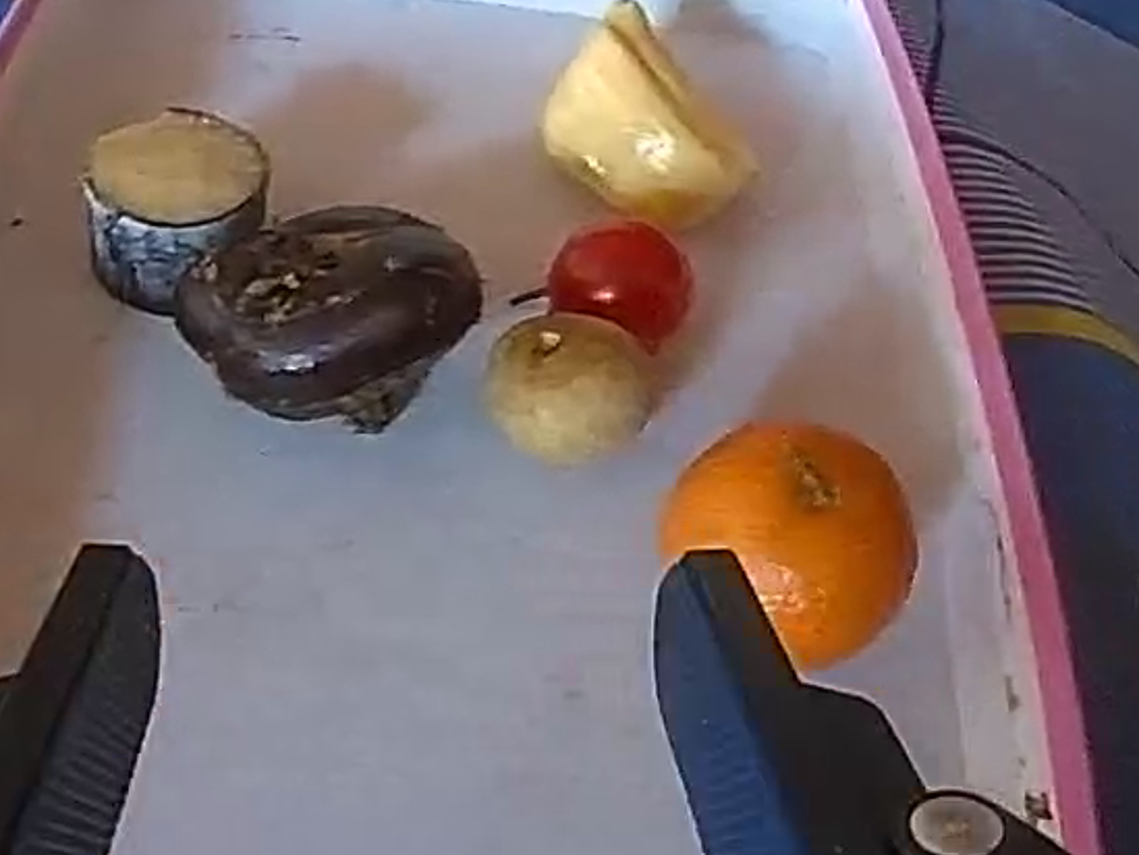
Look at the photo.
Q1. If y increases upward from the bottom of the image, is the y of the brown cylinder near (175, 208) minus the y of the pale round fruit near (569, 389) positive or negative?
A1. positive

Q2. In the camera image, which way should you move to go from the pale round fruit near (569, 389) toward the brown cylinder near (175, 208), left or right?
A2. left

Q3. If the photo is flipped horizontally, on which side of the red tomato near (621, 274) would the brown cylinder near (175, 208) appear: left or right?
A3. right

